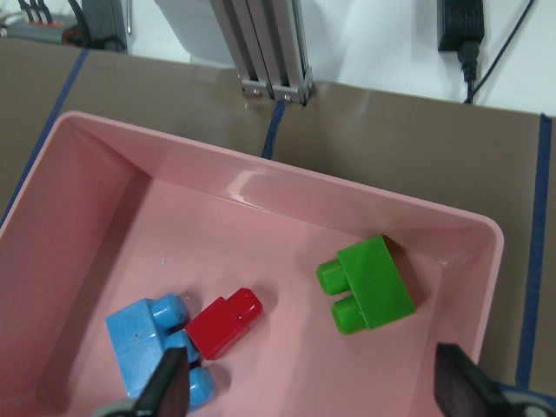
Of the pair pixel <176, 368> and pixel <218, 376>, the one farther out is pixel <218, 376>.
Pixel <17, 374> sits 33 centimetres from the camera.
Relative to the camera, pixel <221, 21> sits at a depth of 31 centimetres.
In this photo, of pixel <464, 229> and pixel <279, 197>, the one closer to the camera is pixel <464, 229>.
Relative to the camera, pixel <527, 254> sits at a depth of 32 centimetres.
